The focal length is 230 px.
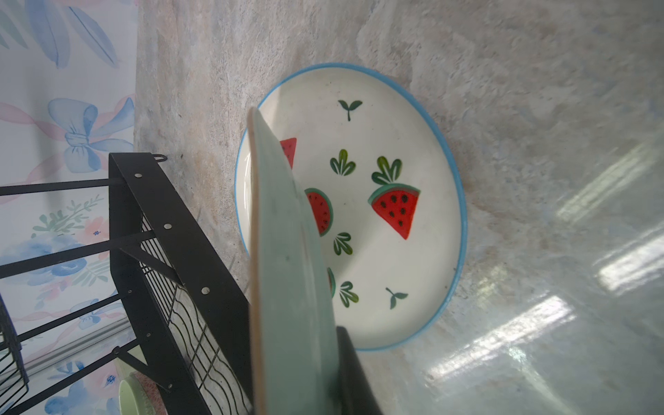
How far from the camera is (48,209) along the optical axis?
47.1cm

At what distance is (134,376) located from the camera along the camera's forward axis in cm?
43.0

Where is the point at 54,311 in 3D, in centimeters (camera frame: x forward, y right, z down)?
(62.8, -70.3, 26.3)

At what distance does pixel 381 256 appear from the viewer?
170mm

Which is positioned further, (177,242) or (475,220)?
(177,242)

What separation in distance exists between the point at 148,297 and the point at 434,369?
52.4 cm

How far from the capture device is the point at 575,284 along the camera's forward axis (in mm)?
116

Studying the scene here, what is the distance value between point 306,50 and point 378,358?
245 millimetres

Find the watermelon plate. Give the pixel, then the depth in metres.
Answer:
(395, 144), 0.148 metres

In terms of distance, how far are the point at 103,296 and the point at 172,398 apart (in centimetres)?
52.9

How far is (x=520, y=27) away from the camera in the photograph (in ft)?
0.367

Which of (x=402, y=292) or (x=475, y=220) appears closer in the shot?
(x=475, y=220)

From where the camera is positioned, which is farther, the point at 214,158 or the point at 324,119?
the point at 214,158

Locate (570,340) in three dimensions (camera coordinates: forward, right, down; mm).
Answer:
(122, 134, 65)

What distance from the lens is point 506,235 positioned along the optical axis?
0.425ft

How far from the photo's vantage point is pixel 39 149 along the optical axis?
1.327ft

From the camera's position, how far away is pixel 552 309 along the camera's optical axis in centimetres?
12.4

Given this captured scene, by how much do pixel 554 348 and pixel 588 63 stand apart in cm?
13.3
